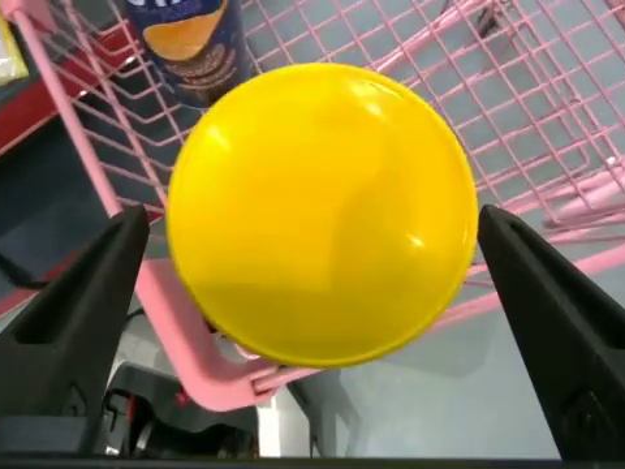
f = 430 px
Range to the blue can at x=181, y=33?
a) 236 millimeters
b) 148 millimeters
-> a) 236 millimeters
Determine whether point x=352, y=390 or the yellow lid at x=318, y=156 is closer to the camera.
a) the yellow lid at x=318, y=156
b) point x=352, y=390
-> a) the yellow lid at x=318, y=156
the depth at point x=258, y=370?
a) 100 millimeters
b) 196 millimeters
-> b) 196 millimeters
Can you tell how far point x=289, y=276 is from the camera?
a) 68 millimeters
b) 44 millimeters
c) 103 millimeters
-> c) 103 millimeters
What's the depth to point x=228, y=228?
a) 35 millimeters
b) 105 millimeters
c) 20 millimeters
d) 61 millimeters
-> b) 105 millimeters
